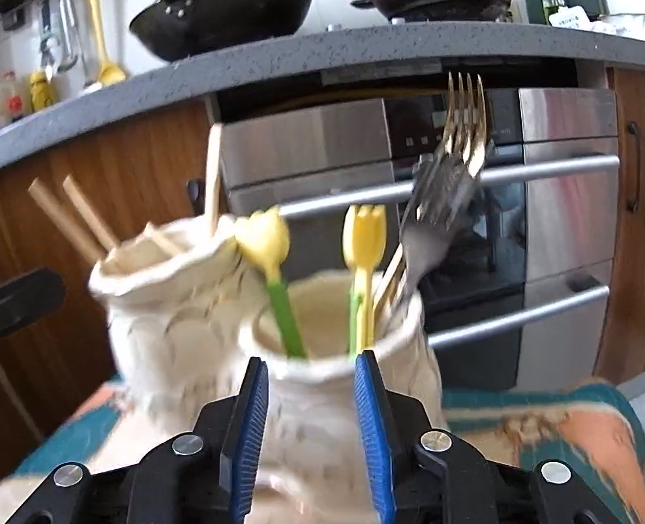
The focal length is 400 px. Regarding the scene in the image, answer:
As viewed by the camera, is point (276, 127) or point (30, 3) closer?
point (276, 127)

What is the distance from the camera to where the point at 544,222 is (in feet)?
1.723

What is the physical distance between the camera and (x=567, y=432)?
204 mm

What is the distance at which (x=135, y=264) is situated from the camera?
21.0 centimetres

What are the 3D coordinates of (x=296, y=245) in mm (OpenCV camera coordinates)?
(-32, -21, 495)

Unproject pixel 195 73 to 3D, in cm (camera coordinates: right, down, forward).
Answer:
(-13.5, -20.3, 38.4)

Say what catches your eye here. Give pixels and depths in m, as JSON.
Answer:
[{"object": "patterned cloth", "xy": [561, 425], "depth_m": 0.210}]

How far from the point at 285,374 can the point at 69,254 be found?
0.455 metres

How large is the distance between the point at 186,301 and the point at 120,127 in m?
0.352

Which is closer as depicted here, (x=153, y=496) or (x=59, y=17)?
(x=153, y=496)

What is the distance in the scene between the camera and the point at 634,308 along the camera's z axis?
61.6 cm

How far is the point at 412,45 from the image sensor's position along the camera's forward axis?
1.306ft

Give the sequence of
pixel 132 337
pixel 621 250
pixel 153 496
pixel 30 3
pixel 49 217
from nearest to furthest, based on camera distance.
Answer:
pixel 153 496 → pixel 132 337 → pixel 49 217 → pixel 621 250 → pixel 30 3

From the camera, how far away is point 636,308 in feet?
2.024

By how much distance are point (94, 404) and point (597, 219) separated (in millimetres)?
717

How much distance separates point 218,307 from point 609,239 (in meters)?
0.650

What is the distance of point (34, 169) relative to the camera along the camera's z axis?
414 millimetres

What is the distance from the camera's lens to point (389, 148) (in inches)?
18.40
